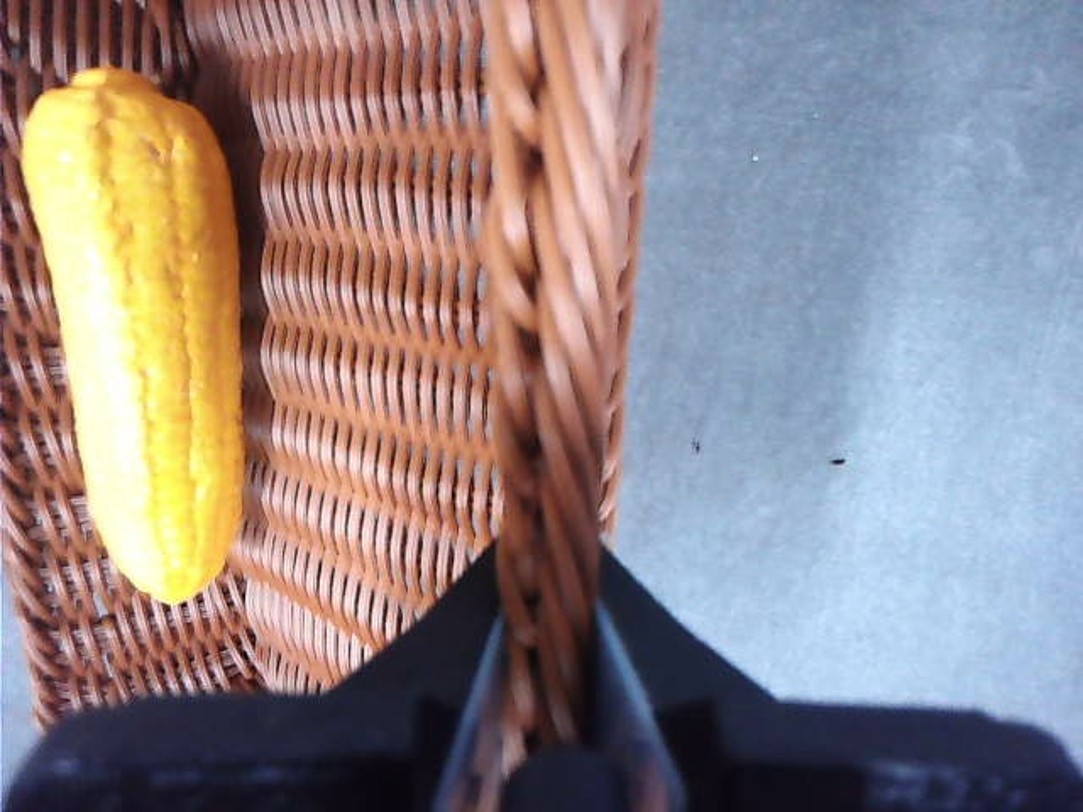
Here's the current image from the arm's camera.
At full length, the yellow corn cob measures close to 13.4 cm.
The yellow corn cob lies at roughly 17.9 cm from the camera.
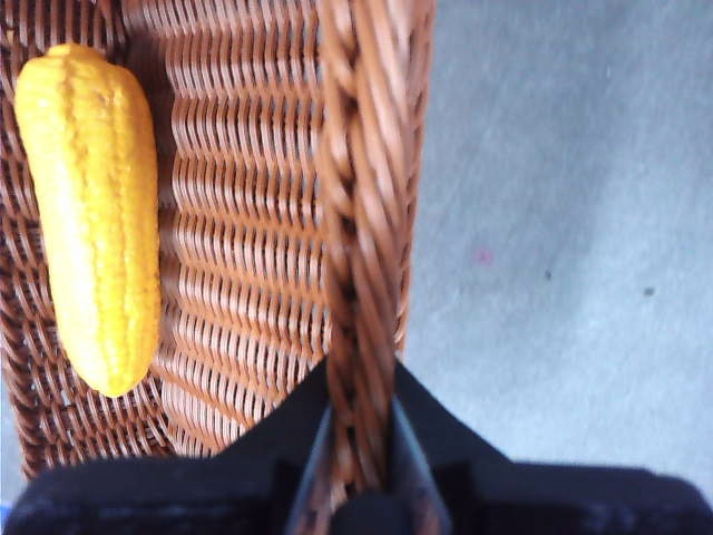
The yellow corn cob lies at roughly 18.1 cm from the camera.
